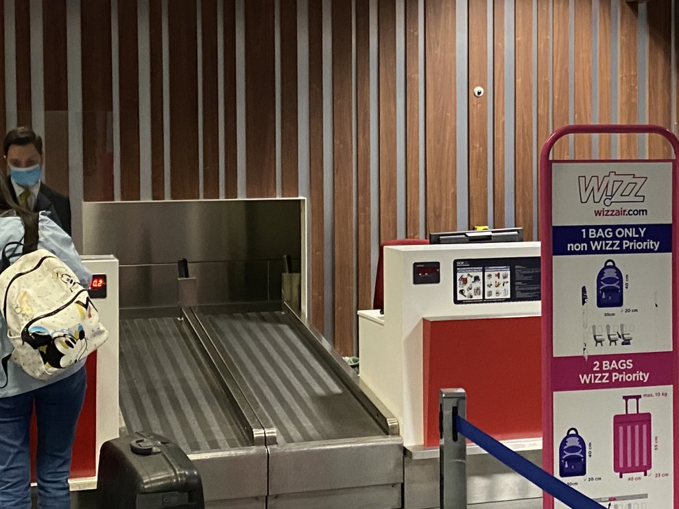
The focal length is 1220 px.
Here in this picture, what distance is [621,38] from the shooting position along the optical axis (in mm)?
9104

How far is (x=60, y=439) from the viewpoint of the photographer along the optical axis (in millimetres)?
4739

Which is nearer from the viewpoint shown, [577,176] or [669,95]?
[577,176]

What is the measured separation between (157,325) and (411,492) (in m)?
2.62

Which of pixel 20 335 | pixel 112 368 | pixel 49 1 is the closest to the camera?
pixel 20 335

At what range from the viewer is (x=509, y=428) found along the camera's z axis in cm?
604

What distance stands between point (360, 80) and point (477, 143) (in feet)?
3.23

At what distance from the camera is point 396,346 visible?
6.12 m

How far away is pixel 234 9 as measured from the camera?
8589 mm

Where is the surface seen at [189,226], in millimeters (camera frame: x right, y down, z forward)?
(-1021, -194, 8434)

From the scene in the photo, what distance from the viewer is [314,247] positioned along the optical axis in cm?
890

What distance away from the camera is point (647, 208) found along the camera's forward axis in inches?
138

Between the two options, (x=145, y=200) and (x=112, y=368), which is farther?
(x=145, y=200)

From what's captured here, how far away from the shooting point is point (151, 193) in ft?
28.0

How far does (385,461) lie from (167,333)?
2359mm

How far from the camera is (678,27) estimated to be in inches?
361

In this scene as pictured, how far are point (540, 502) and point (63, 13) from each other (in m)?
4.56

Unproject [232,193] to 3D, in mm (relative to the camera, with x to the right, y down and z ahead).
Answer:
(-752, -437, 8692)

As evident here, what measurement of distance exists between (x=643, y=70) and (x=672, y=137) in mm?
5911

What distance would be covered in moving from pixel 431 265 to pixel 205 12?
339 centimetres

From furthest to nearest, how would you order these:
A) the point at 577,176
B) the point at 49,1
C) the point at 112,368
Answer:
the point at 49,1, the point at 112,368, the point at 577,176

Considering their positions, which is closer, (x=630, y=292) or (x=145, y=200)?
(x=630, y=292)

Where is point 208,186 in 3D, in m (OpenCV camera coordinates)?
(-0.92, -0.48, 8.63)
